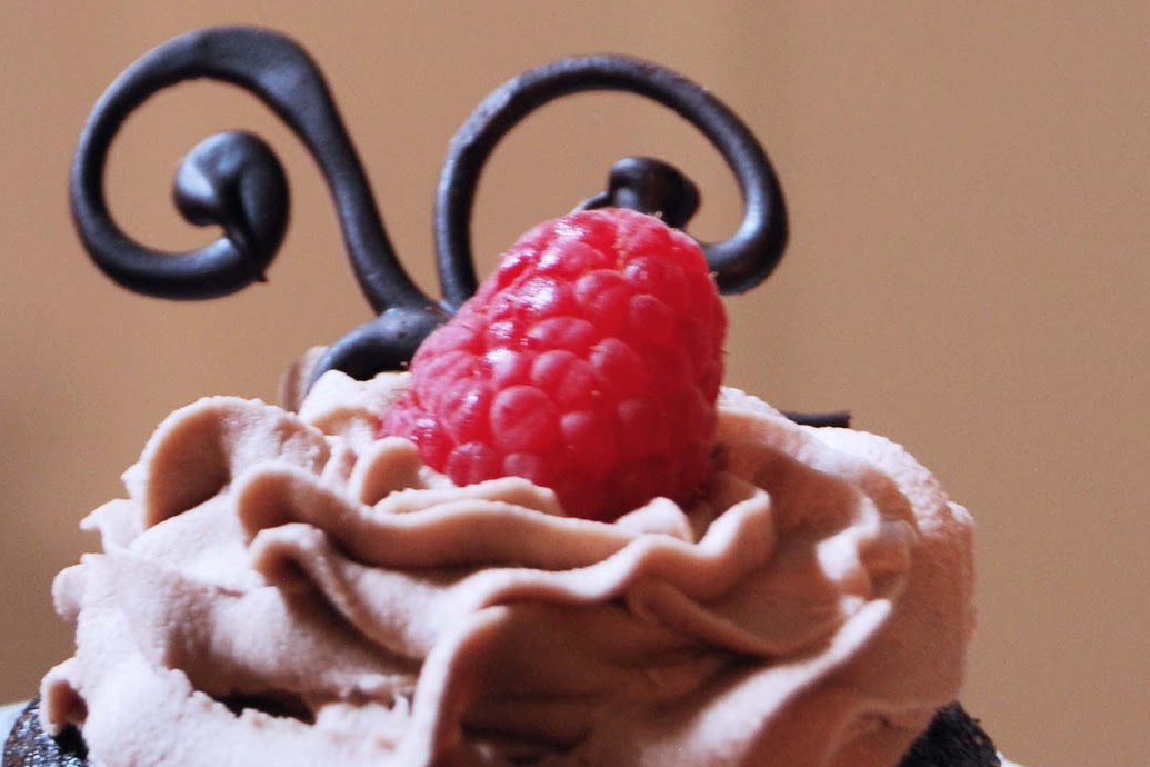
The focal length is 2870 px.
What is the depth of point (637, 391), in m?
0.187
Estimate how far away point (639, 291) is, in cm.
18.8
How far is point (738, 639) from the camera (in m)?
0.181
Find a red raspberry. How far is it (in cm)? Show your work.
Position in the image: (576, 369)
Opposite edges: (419, 450), (718, 298)
Size in pixels = sqrt((718 - 419)**2 + (450 - 298)**2) = 335 px
True size ~ 2.2 cm
Depth = focal length * true size / size in pixels = 2870 * 2.2 / 335 = 18.8 cm
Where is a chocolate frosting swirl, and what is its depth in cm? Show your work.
Position in the image: (498, 649)
Opposite edges: (49, 678), (967, 628)
Size in pixels = sqrt((967 - 49)**2 + (678 - 628)**2) = 919 px
True size ~ 5.8 cm
Depth = focal length * true size / size in pixels = 2870 * 5.8 / 919 = 18.1 cm
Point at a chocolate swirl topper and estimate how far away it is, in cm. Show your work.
Position in the image: (316, 118)
Opposite edges: (76, 182), (780, 192)
Size in pixels = sqrt((780 - 76)**2 + (192 - 182)**2) = 704 px
True size ~ 5.7 cm
Depth = focal length * true size / size in pixels = 2870 * 5.7 / 704 = 23.2 cm
